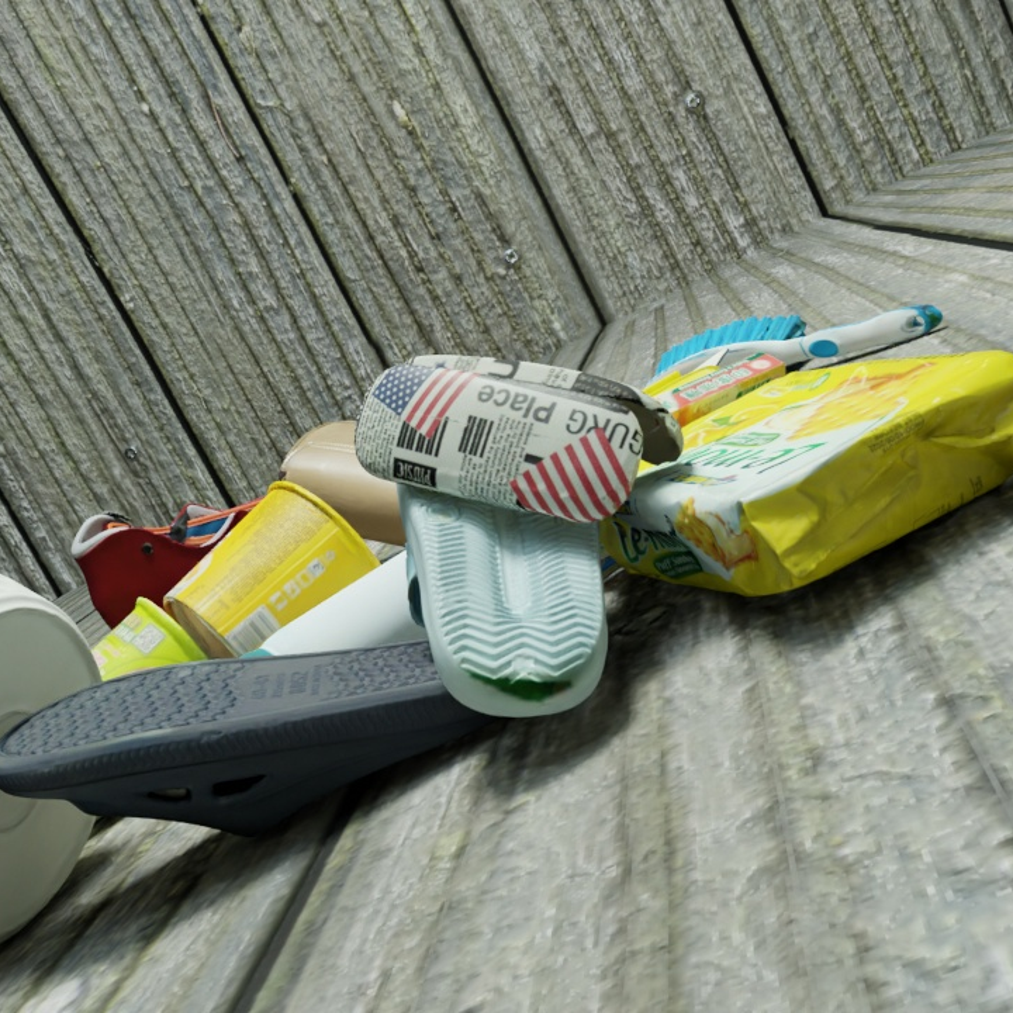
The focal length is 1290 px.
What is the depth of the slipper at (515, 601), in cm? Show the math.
Edge pixels: (499, 507), (499, 717)
True size across the line of sight ≈ 10.5 cm
Size in the image = 717 - 507 = 210 px
Depth = focal length * true size / size in the image = 1290 * 10.5 / 210 = 64.5 cm
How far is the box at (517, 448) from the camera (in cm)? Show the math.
Edge pixels: (365, 394), (677, 458)
True size across the line of sight ≈ 16.0 cm
Size in the image = sqrt((677 - 365)^2 + (458 - 394)^2) = 318 px
Depth = focal length * true size / size in the image = 1290 * 16.0 / 318 = 64.9 cm
